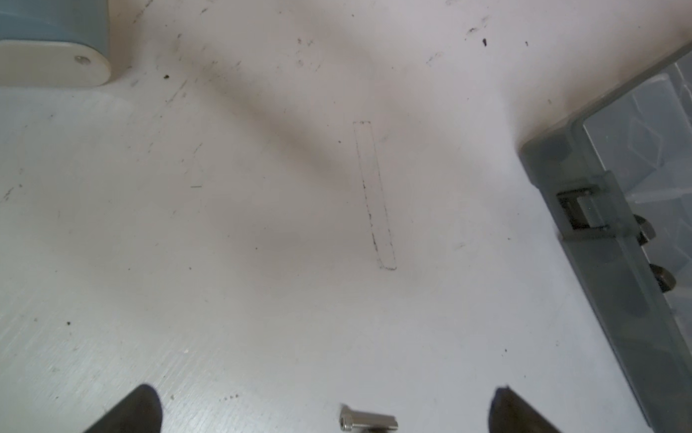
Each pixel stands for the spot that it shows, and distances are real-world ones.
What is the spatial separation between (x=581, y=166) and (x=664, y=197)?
0.261 ft

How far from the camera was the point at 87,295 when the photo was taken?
6.22 inches

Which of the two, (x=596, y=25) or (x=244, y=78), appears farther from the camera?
(x=596, y=25)

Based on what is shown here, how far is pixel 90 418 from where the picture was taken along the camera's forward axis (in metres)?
0.153

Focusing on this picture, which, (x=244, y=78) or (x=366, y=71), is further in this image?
(x=366, y=71)

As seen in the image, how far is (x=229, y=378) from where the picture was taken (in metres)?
0.174

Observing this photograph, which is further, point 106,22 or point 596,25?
point 596,25

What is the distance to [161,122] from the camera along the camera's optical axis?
0.579ft

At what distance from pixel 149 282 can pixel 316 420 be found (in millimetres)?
115

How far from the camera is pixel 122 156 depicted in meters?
0.169

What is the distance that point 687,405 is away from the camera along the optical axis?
21.9 cm

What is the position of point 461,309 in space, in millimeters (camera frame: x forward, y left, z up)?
(220, -74, -56)

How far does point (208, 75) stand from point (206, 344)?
5.51 inches

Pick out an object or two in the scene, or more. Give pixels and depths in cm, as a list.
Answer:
- small screw (368, 422): 19.1 cm

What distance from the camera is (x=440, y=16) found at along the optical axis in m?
0.240

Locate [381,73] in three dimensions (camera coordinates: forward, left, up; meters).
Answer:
(0.221, -0.022, 0.088)

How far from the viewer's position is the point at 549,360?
0.776 ft

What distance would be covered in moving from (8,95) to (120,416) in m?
0.173
